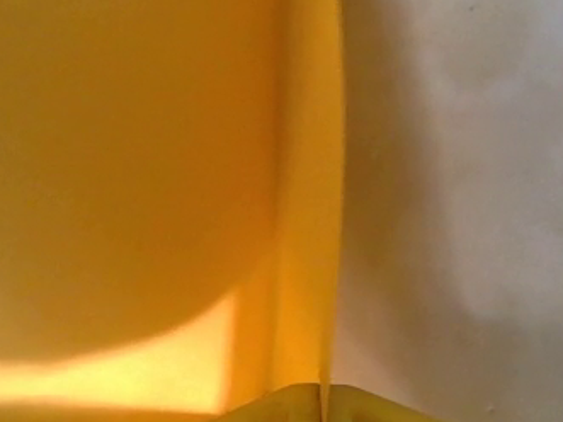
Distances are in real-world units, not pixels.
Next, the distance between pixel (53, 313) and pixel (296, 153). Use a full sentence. The direct distance between pixel (53, 313) and pixel (296, 153) works out to 4.4 cm.
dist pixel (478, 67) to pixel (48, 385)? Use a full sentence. Measured in 3D, the distance from pixel (478, 67) to pixel (48, 385) is 7.9 cm.
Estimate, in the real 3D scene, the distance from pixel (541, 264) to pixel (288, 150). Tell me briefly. The distance from pixel (541, 264) to pixel (288, 150) is 4.1 cm.
